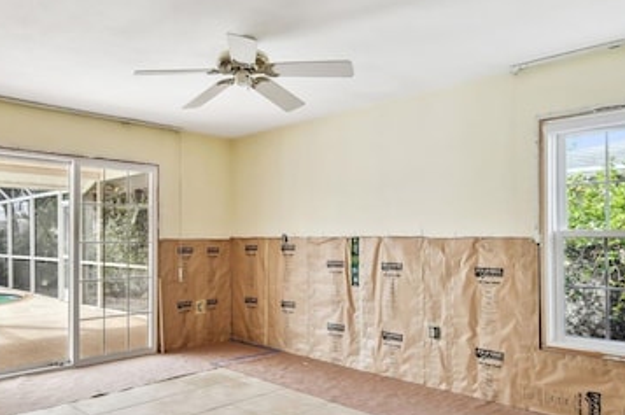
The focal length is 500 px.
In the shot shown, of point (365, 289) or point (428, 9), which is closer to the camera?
point (428, 9)

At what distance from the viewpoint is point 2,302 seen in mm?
9831

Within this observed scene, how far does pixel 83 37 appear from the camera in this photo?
3.18 m

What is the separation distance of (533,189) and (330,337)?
8.04 ft

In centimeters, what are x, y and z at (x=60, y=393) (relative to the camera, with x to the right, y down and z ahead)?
(-220, 163, 403)

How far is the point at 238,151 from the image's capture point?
6536 mm

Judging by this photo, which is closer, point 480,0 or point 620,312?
point 480,0

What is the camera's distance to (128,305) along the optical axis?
216 inches

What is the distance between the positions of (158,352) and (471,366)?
10.9ft

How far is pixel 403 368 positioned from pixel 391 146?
212 cm

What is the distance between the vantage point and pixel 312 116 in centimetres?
558

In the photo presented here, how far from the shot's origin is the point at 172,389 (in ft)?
14.1

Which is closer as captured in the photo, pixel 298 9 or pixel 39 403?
pixel 298 9

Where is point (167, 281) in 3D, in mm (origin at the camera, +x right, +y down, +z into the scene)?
(-1757, 885, 5778)

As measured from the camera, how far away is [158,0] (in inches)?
109

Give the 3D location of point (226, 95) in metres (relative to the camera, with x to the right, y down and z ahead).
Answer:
(-0.81, -1.03, 4.60)

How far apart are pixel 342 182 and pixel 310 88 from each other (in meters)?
1.25

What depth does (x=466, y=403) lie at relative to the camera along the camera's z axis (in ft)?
14.1

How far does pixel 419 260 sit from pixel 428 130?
3.90 ft

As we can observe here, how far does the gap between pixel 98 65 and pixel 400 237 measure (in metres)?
3.10

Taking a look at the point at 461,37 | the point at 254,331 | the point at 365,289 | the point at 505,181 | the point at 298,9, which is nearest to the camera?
the point at 298,9

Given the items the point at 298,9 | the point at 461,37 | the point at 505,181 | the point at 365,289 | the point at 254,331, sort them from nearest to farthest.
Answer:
the point at 298,9, the point at 461,37, the point at 505,181, the point at 365,289, the point at 254,331

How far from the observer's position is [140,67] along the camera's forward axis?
3.78 meters
